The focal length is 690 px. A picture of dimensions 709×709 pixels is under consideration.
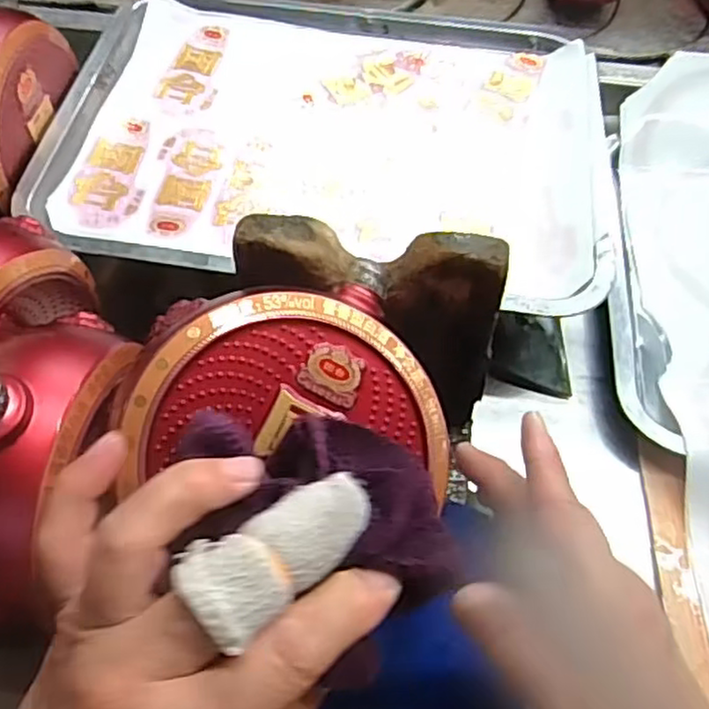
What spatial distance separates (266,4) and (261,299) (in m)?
0.343

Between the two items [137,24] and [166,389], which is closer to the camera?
[166,389]

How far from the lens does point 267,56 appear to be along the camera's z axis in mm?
496

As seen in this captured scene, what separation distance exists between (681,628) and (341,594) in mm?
233

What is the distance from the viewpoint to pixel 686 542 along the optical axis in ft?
1.240

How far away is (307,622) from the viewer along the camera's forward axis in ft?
0.664

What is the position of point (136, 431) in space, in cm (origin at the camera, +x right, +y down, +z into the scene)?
(-8.1, 2.8, 25.4)

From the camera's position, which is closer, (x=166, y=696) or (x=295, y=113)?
(x=166, y=696)

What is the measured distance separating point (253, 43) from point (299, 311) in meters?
0.316

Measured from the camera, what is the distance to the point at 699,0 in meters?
0.579

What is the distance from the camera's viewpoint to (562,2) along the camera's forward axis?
570 millimetres

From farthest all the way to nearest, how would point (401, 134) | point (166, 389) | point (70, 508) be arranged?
point (401, 134) → point (166, 389) → point (70, 508)

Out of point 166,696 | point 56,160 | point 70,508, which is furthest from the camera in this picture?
point 56,160

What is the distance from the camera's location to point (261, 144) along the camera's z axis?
45.6 centimetres

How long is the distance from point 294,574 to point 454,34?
438 mm

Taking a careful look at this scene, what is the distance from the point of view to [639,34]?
55.6 cm

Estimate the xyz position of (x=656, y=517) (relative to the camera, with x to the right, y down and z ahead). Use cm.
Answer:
(16.4, 8.8, 38.8)

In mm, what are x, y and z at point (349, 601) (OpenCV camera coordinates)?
(-2, 73, 211)

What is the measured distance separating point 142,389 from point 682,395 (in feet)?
1.027

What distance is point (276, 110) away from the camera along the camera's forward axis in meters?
0.473

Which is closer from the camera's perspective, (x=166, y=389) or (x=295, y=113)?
(x=166, y=389)

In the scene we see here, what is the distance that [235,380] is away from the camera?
0.871ft

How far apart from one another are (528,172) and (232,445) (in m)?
0.289
